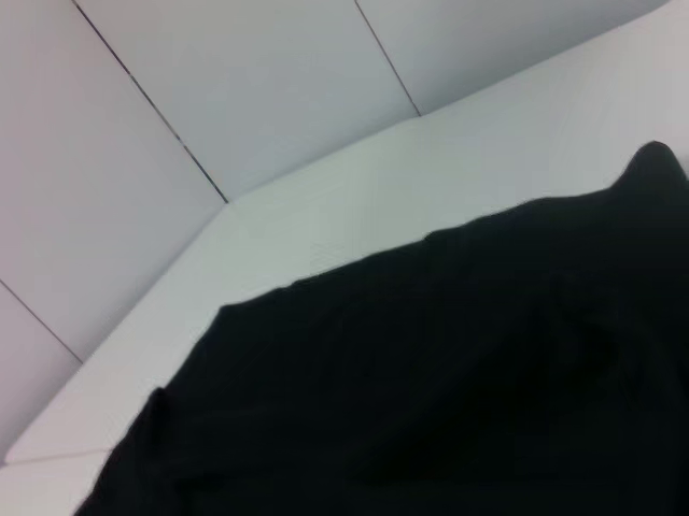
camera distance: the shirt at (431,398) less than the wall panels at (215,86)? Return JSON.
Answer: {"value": true}
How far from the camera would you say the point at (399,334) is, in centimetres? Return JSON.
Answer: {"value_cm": 51.4}
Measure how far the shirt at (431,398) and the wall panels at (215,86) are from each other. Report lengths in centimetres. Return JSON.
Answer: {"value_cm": 74.6}
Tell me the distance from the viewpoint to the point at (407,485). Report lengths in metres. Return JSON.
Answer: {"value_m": 0.379}
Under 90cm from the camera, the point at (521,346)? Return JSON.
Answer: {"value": true}
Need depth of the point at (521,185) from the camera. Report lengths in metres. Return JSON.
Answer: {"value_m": 0.610}
